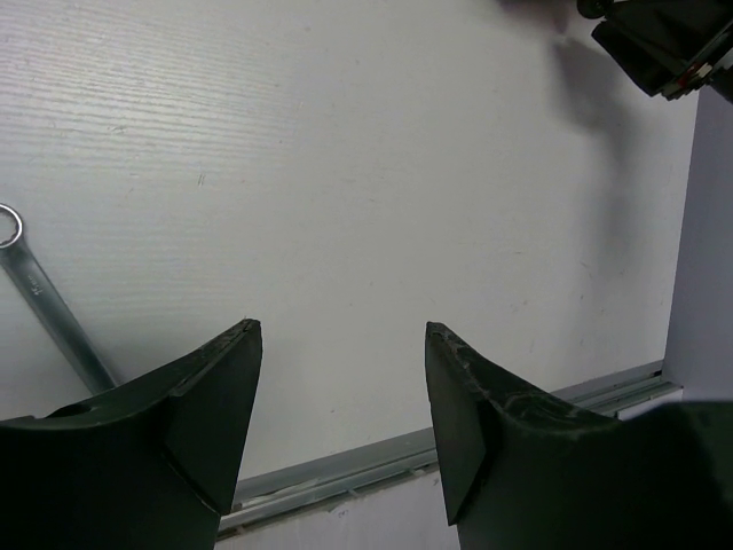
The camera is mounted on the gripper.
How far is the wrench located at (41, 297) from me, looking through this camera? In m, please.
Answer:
0.233 metres
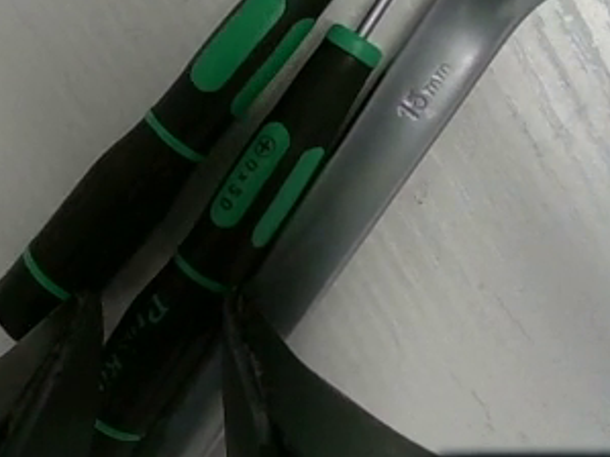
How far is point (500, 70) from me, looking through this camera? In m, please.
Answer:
0.142 metres
